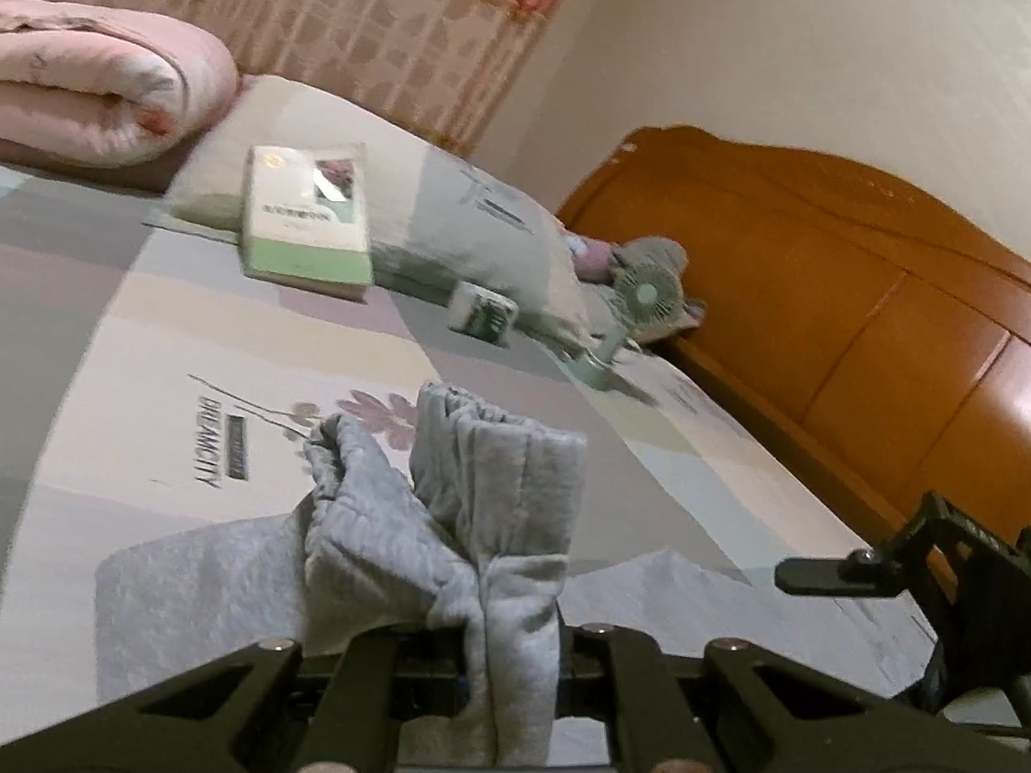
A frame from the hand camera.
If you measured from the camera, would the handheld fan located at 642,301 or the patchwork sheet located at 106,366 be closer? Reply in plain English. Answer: In the comparison between the handheld fan located at 642,301 and the patchwork sheet located at 106,366, the closer to the camera is the patchwork sheet.
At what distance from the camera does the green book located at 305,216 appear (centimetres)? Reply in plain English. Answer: The green book located at 305,216 sits 71.8 centimetres from the camera.
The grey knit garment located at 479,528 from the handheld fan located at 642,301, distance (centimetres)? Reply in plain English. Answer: The 3D distance between the grey knit garment located at 479,528 and the handheld fan located at 642,301 comes to 81.2 centimetres.
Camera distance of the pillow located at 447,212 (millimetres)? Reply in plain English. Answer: In camera coordinates, the pillow located at 447,212 has a depth of 853 millimetres.
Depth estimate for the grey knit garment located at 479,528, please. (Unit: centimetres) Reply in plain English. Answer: The grey knit garment located at 479,528 lies at roughly 10.7 centimetres from the camera.
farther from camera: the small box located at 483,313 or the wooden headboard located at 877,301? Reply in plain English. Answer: Depth comparison of the small box located at 483,313 and the wooden headboard located at 877,301: the farther is the wooden headboard.
